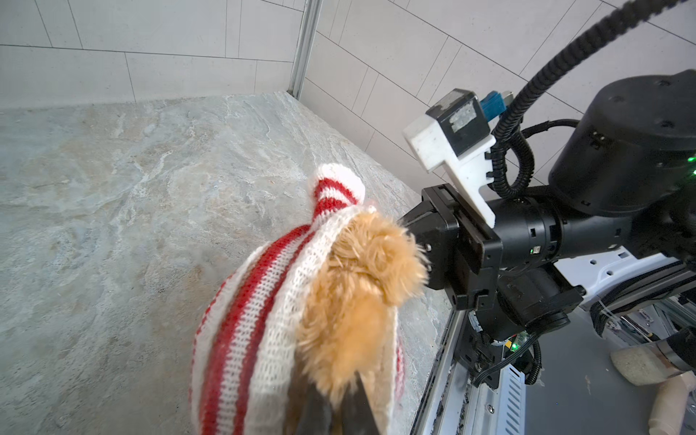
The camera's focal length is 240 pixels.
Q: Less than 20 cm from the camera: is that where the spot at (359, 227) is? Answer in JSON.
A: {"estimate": true}
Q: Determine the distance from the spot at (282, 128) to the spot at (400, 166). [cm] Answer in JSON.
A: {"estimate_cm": 36.0}
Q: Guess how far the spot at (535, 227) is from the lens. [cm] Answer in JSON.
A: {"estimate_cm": 18.6}
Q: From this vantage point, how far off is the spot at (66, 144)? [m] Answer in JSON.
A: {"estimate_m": 0.370}
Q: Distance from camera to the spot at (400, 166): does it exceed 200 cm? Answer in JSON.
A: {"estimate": false}
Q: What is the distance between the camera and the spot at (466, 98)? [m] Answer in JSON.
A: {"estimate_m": 0.144}
